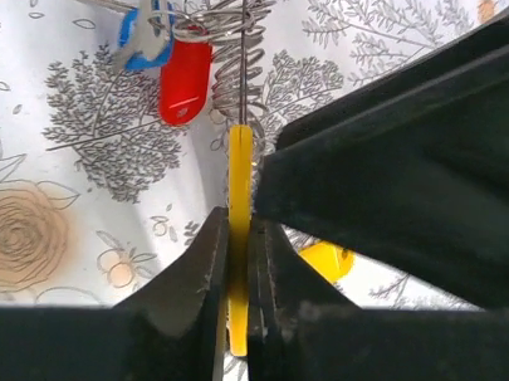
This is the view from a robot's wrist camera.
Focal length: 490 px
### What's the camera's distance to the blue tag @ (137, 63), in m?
0.194

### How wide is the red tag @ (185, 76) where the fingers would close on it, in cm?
2.0

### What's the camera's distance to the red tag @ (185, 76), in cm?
19.8

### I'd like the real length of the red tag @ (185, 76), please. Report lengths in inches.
1.3

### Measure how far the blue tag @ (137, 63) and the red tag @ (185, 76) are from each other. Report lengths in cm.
1.9

